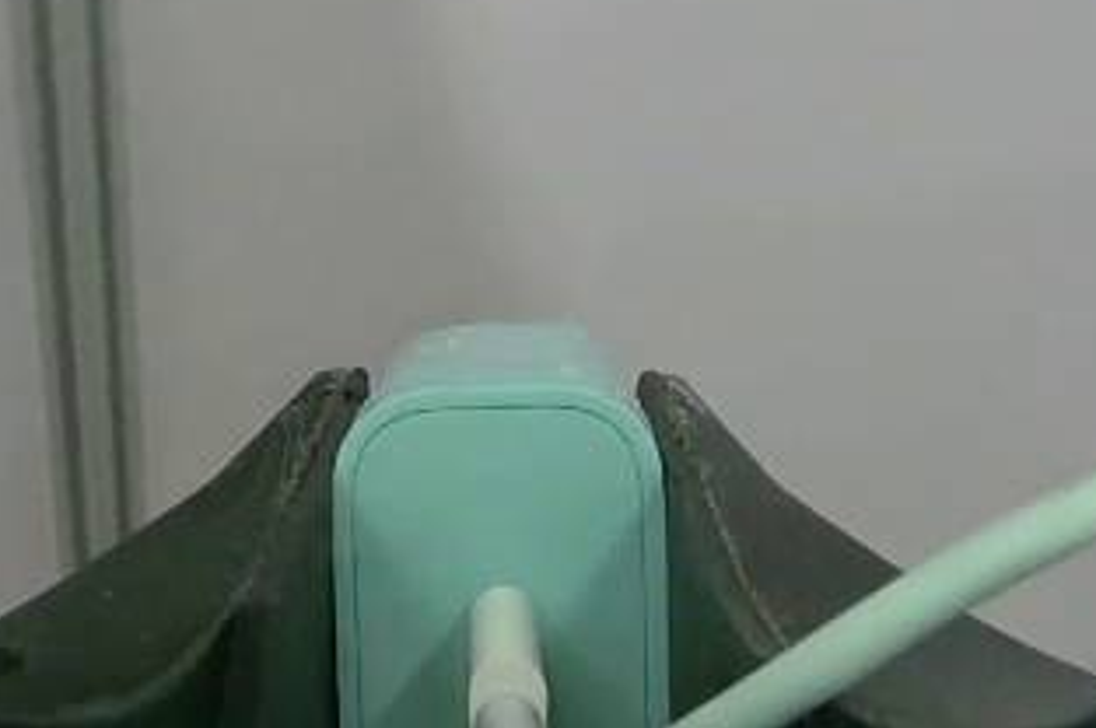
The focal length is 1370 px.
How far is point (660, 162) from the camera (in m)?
0.479
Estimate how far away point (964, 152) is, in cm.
43.5
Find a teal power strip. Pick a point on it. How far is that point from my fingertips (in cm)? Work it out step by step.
Where the fingertips would meet: pixel (502, 406), depth ≈ 14.9 cm
Teal power strip: pixel (495, 470), depth ≈ 11.2 cm
Ahead = object depth - fingertip depth = 11.2 - 14.9 = -3.7 cm
Right of the fingertips ≈ -0.1 cm
Down from the fingertips ≈ 0.1 cm
Distance = √(ahead² + right² + down²) = √((-3.7)² + (-0.1)² + 0.1²) = 3.7 cm
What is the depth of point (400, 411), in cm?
11.2
